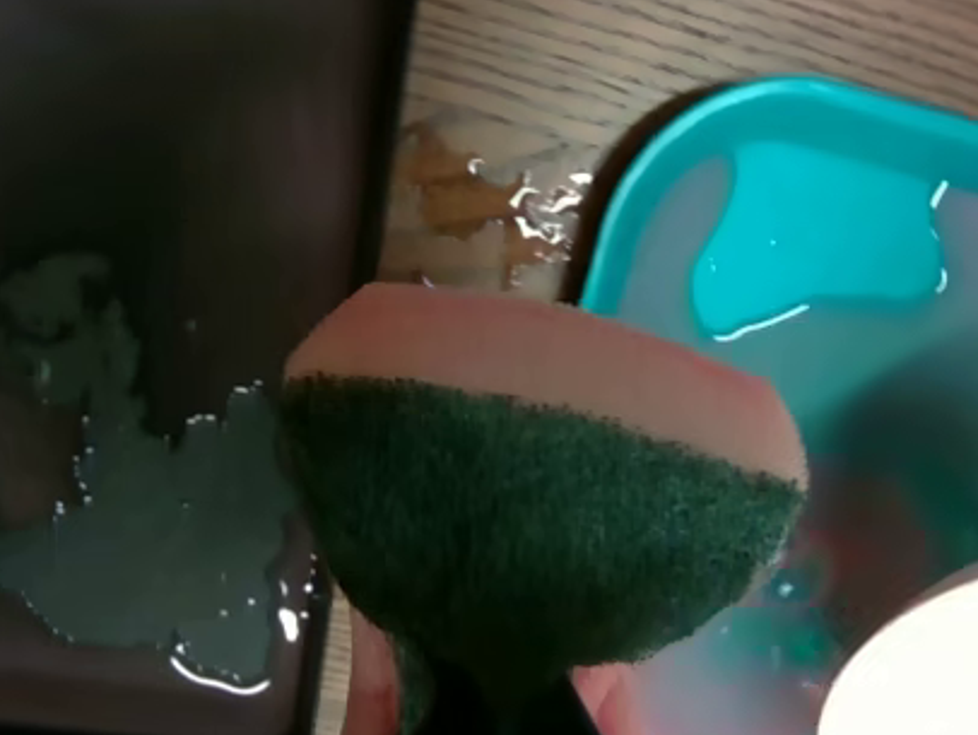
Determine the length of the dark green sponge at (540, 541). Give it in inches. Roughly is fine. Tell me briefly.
Measured along its longest side, the dark green sponge at (540, 541) is about 2 in.
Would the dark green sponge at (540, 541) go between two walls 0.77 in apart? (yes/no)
no
